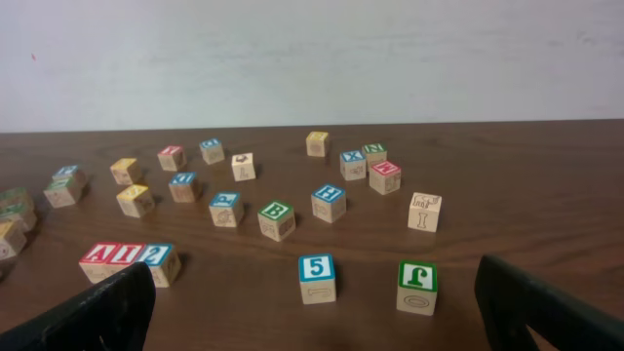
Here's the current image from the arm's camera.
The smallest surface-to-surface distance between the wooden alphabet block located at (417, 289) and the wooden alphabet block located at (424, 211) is 7.7cm.
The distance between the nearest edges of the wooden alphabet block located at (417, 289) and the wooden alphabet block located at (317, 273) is 5.1cm.
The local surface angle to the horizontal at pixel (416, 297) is 87°.
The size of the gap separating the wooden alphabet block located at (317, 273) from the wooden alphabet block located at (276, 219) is 6.4cm.
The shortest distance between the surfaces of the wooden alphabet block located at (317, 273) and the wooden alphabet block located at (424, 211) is 11.2cm.
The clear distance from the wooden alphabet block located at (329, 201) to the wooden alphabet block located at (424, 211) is 7.2cm.
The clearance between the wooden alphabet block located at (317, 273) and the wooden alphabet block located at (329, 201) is 8.0cm.
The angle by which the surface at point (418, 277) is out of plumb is 89°.
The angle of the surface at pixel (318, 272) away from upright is 88°.
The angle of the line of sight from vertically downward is 58°.
